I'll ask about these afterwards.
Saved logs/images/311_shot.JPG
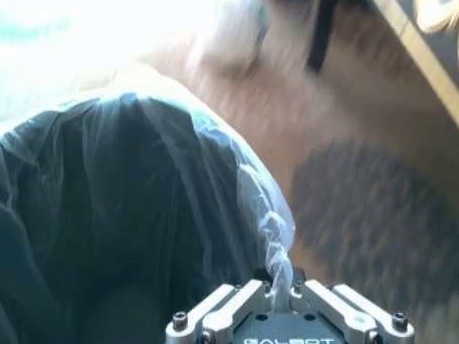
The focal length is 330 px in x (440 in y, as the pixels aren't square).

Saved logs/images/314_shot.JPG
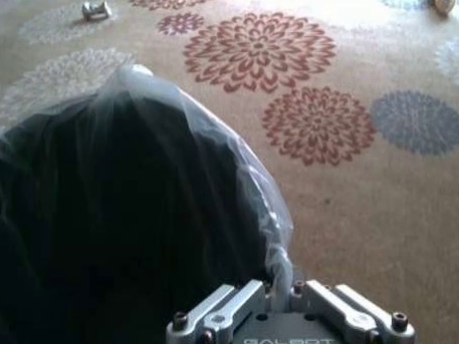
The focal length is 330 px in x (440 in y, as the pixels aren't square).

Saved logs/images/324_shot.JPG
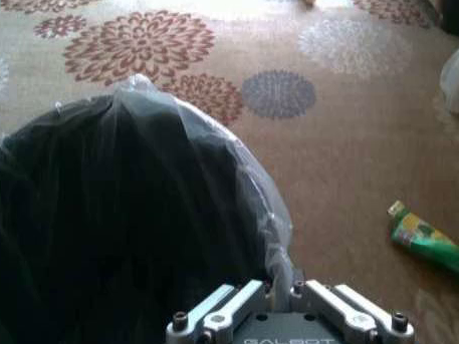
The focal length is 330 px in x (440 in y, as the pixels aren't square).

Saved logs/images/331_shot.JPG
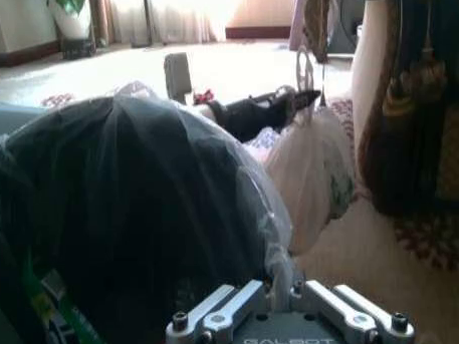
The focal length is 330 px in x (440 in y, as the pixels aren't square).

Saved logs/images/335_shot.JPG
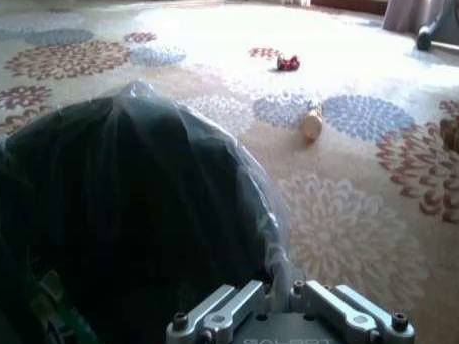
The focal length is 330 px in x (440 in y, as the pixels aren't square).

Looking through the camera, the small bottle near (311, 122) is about 108 cm away.
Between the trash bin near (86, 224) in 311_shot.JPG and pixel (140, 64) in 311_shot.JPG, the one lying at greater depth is pixel (140, 64) in 311_shot.JPG.
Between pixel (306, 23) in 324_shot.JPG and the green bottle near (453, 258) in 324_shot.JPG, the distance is 103 cm.
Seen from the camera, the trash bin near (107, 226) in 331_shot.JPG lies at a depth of 23 cm.
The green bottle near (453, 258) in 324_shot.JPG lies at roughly 55 cm from the camera.
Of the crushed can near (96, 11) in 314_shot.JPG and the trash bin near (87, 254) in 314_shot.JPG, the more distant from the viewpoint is the crushed can.
